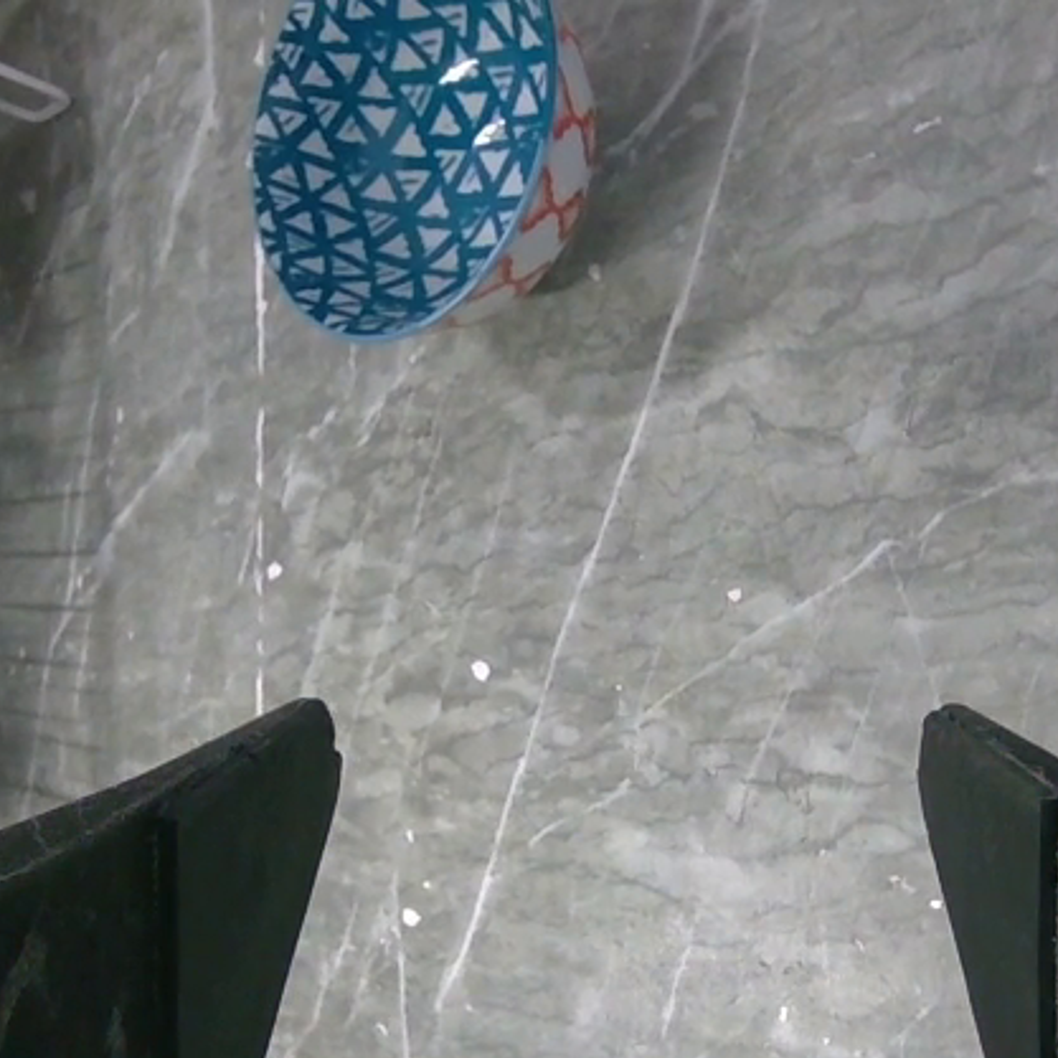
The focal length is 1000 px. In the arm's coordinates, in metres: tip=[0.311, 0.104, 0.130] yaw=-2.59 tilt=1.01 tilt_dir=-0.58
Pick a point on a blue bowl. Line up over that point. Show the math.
Blue bowl: pixel (404, 125)
Where the gripper would land: (917, 666)
Gap right in the image ≈ -0.158 m
Gap up in the image ≈ 0.165 m
Image right, in the arm's axes = (cos(yaw), sin(yaw)) = (cos(-2.59), sin(-2.59)) = (-0.852, -0.524)
Image up, in the arm's axes = (-sin(yaw), cos(yaw)) = (0.524, -0.852)
Move = gap right × image right + gap up × image up = -0.158 × (-0.852, -0.524) + 0.165 × (0.524, -0.852) = (0.221, -0.058) m
New position = tip + move = (0.311, 0.104) + (0.221, -0.058) = (0.532, 0.046) m
Length of the move = √(0.221² + (-0.058)²) = 0.228 m
Already lined up (within 0.02 m)? 0.228 ≥ 0.02, so no
